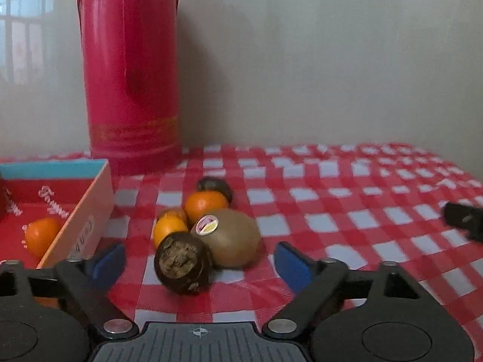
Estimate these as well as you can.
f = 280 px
Operator: Does the dark fruit at (182, 259) exceed the width that fits between gripper fingers opened to 2 cm?
Robot: Yes.
Operator: i want the sticker at (207, 224) where the dark fruit at (182, 259) is. how far left/right, up/down and forward/back in camera terms? (Unit: centimeters)
Robot: Left 1.8 cm; down 2.1 cm; back 2.6 cm.
